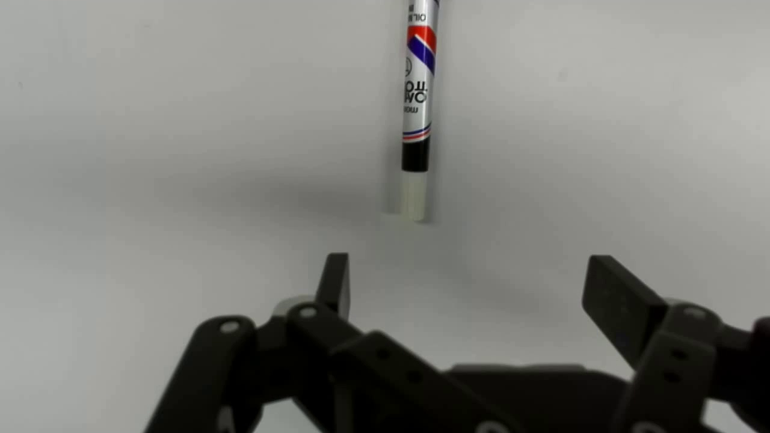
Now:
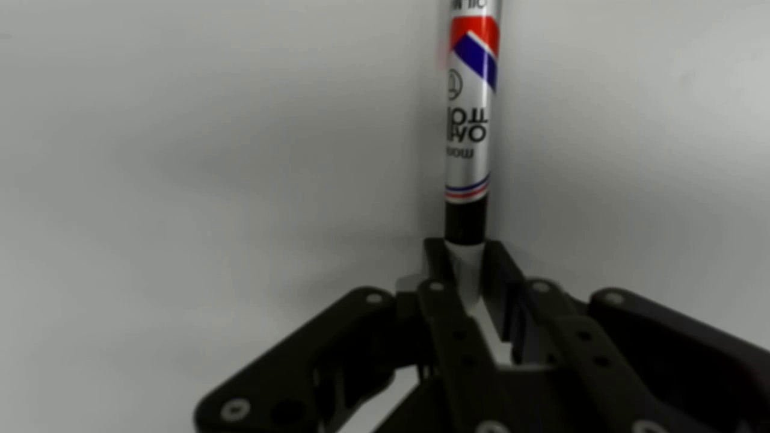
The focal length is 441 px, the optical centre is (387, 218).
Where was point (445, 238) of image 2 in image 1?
[401, 169]
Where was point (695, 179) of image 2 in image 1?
[574, 142]
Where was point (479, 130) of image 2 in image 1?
[421, 95]
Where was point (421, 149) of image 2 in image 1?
[390, 110]
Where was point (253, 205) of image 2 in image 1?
[281, 141]
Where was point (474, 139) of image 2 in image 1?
[418, 100]
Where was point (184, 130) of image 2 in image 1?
[243, 89]
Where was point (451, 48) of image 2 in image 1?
[406, 45]
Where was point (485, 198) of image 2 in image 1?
[427, 140]
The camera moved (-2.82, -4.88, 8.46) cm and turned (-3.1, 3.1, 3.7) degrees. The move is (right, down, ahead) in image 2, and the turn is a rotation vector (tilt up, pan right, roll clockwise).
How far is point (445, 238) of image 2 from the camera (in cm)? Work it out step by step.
Same point in image 1: (401, 169)
Lens distortion: small
Corrected for the turn = (401, 169) rotated by (3.1, -3.1, -3.7) degrees = (373, 145)
Parallax in y = 145 - 238 = -93 px
Pixels from centre = 145 - 218 = -73 px
Depth = (focal length * move down - pixels from centre * move ahead) / parallax = (441 * (-4.88) - (-73) * 8.46) / (-93) = (-2152.08 - (-617.58)) / (-93) = -1534.5 / (-93) = 16.5 cm
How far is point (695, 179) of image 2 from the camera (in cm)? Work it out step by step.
Same point in image 1: (574, 142)
Lens distortion: small
Corrected for the turn = (574, 142) rotated by (3.1, -3.1, -3.7) degrees = (542, 108)
Parallax in x = 542 - 695 = -153 px
Pixels from centre = 542 - 387 = 155 px
Depth = (focal length * move right - pixels from centre * move ahead) / parallax = (441 * (-2.82) - 155 * 8.46) / (-153) = (-1243.62 - 1311.3) / (-153) = -2554.92 / (-153) = 16.7 cm
